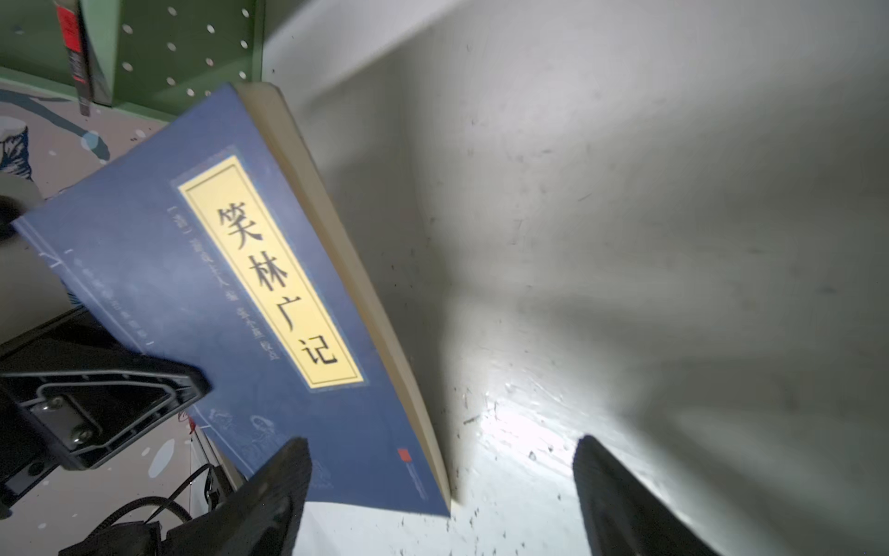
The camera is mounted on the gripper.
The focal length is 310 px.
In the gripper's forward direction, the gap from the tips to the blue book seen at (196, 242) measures 49 millimetres.
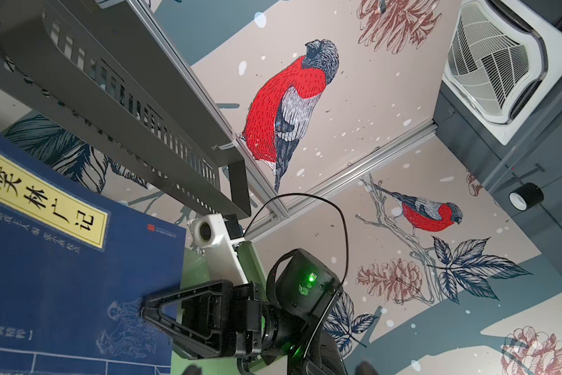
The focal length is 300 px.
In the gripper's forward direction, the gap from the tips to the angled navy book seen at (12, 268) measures 75 millimetres.
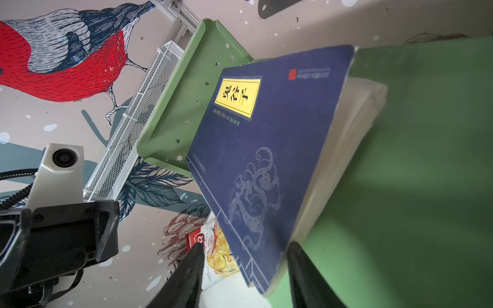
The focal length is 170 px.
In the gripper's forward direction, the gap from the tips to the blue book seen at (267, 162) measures 43 millimetres.
